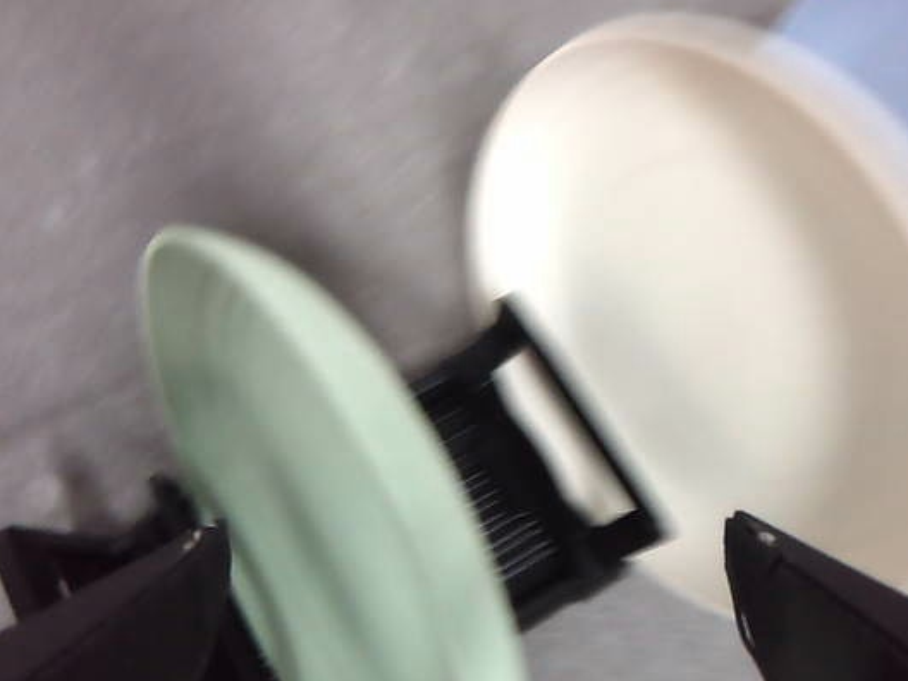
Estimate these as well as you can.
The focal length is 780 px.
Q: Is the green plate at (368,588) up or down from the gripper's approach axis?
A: Down
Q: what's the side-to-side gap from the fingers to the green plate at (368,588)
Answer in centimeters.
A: Left by 3.5 cm
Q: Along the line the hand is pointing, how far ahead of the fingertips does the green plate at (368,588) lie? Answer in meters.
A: ~0.094 m
